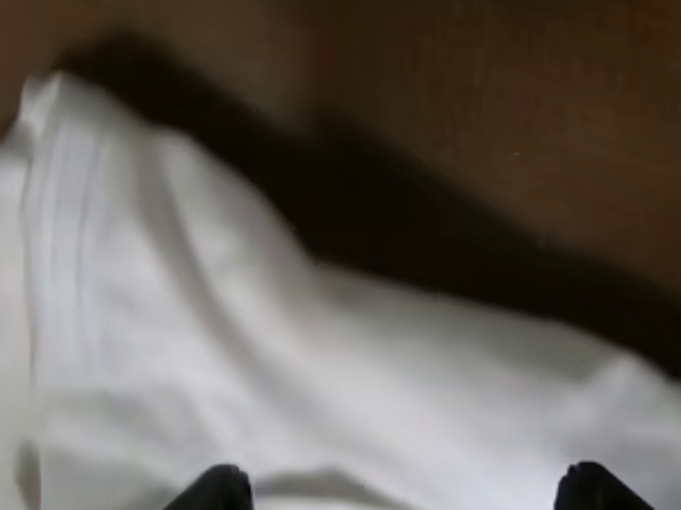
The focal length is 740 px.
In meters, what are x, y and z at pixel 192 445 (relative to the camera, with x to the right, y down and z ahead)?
(-0.035, 0.046, 0.182)

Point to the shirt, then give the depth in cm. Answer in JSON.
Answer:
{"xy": [354, 376], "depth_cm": 17.3}

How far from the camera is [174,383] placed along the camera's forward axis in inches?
6.97

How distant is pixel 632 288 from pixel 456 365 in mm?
51

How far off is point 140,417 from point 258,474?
3.2 centimetres

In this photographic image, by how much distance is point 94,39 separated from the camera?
168mm

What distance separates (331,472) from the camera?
184 mm

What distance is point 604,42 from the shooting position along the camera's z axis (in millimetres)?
166

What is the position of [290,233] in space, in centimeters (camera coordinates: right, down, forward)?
(-1.1, -0.5, 17.0)

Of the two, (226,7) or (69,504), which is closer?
(226,7)

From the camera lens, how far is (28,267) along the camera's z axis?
0.175m

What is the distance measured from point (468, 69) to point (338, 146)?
0.115 feet

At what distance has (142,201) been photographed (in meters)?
0.164

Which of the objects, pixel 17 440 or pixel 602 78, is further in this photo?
pixel 17 440

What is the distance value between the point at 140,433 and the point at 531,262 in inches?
4.07

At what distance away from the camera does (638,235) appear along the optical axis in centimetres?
17.9

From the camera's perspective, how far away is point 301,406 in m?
0.177
